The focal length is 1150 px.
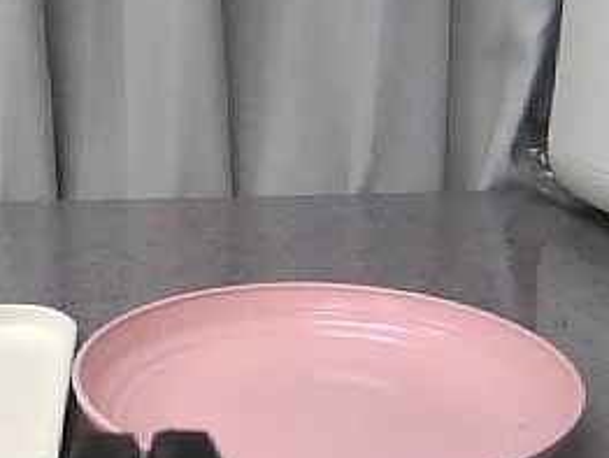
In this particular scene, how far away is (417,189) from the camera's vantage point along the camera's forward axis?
871mm

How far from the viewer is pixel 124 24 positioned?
81.5cm

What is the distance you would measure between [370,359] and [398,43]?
1.205ft

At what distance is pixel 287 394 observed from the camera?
493 millimetres

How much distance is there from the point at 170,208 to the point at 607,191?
11.39 inches

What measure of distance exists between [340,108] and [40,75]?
0.220 meters

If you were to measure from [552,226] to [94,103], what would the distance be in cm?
33.0

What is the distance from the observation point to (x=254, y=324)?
547 millimetres

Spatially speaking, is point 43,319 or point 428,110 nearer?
point 43,319

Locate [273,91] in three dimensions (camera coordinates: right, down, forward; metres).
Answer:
(-0.023, -0.101, 0.848)

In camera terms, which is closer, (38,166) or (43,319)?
(43,319)

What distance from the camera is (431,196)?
86.3 cm

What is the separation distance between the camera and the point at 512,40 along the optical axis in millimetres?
854

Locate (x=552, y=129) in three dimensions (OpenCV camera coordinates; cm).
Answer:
(16.4, -6.7, 80.5)

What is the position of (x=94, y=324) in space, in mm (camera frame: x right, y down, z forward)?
(-108, 49, 583)

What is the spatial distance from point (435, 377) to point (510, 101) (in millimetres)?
400

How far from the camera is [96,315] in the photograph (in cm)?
59.4

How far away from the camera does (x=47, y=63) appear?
31.69 inches

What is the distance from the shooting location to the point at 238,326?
544mm

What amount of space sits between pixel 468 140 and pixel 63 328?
0.421 meters
